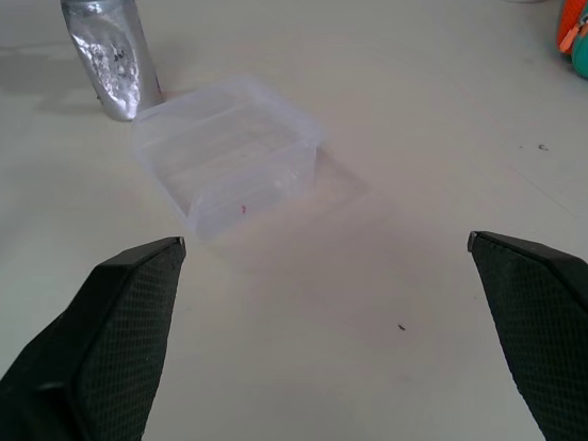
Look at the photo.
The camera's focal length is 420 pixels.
Input: Tell me the distance between the camera and the spot at pixel 243,212. Report lengths in mm.
Output: about 285 millimeters
Input: Tell me the distance between the camera and the spot at pixel 105,337. Report lengths in mm.
Output: about 63 millimeters
Input: Tell me the distance between the camera and the spot at pixel 230,243. Report lengths in mm.
Output: about 271 millimeters
Input: Tell me the distance between the camera and the spot at pixel 6,380. Report lengths in mm.
Output: about 57 millimeters
Input: Tell me the distance between the camera and the spot at pixel 575,380. Report lengths in mm.
Output: about 67 millimeters
Input: Tell me the distance between the camera and the spot at pixel 575,232. Report lengths in mm.
Output: about 270 millimeters
Input: Check: the spot at pixel 366,208 nearer than 200 millimeters to camera?
Output: no
Input: What is the true 3D distance from the spot at pixel 575,232 to the spot at pixel 243,212 (mm)?
Output: about 219 millimeters
